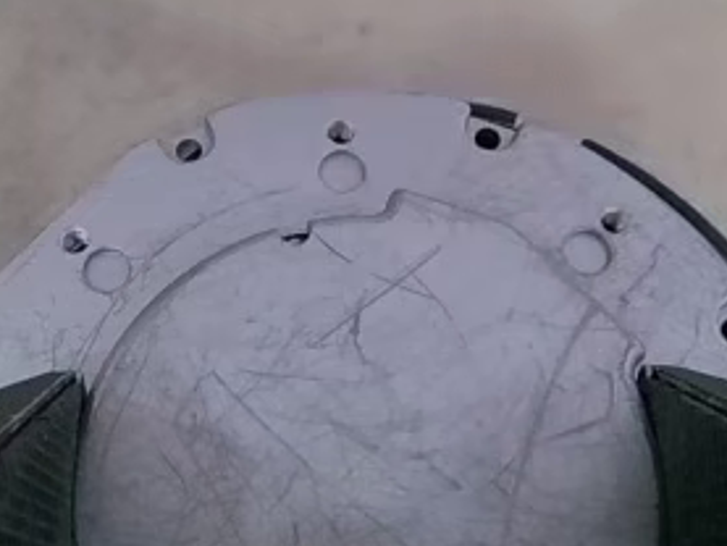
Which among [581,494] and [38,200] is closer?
[581,494]

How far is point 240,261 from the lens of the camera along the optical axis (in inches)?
4.29

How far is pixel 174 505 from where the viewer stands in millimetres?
99

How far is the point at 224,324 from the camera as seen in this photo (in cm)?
10.6

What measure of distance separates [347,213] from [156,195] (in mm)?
21

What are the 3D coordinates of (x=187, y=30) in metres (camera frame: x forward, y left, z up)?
(0.157, 0.027, 0.037)

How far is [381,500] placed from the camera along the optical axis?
100mm

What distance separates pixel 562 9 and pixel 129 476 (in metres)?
0.099

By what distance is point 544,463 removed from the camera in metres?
0.103

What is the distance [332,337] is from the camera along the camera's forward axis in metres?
0.106

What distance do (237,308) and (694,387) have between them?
4.5 cm

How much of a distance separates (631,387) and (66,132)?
3.50 inches

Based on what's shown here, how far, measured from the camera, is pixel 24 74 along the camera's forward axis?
6.02 inches

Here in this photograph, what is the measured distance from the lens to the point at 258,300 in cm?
10.7

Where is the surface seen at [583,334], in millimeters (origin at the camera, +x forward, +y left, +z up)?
(108, -22, -6)

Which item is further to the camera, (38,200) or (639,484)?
(38,200)

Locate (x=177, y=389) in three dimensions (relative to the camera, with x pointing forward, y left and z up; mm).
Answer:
(103, 19, -12)

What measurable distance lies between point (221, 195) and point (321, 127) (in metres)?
0.014

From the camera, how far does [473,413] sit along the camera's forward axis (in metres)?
0.104
